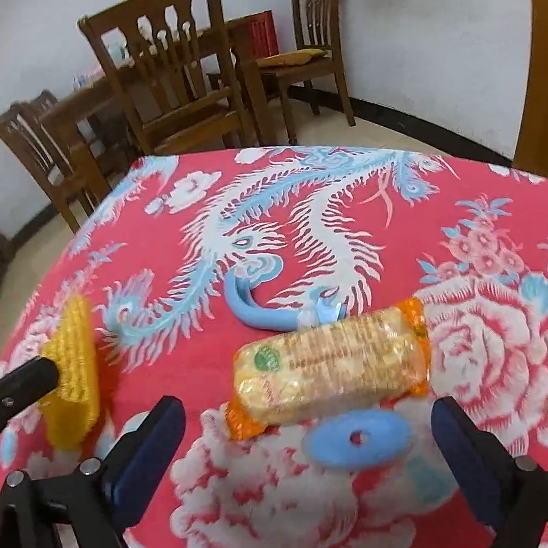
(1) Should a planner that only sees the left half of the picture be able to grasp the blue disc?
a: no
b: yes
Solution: a
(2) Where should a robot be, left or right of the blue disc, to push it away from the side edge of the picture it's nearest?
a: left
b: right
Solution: b
